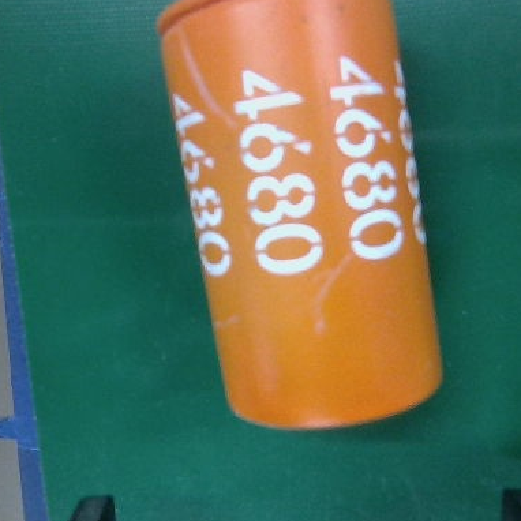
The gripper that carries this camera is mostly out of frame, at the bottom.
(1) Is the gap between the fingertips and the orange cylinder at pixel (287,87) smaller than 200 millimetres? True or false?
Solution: True
